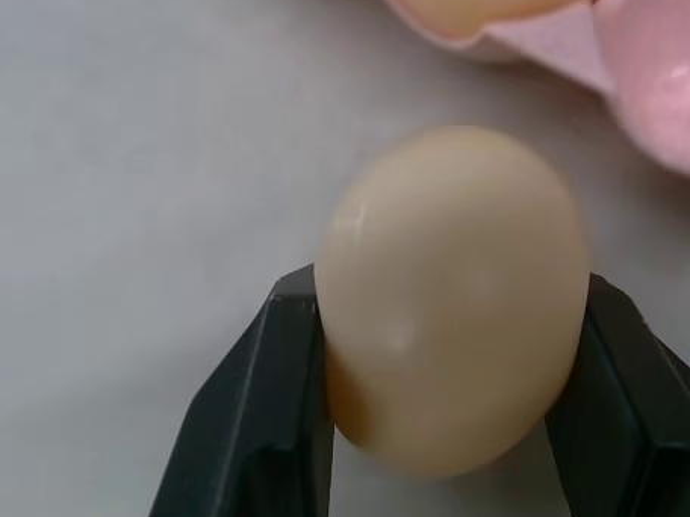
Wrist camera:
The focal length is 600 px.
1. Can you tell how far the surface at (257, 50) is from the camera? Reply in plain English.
In camera coordinates, the surface at (257, 50) has a depth of 135 mm.
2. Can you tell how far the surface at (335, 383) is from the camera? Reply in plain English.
In camera coordinates, the surface at (335, 383) has a depth of 76 mm.
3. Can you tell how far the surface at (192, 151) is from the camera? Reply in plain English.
In camera coordinates, the surface at (192, 151) has a depth of 129 mm.
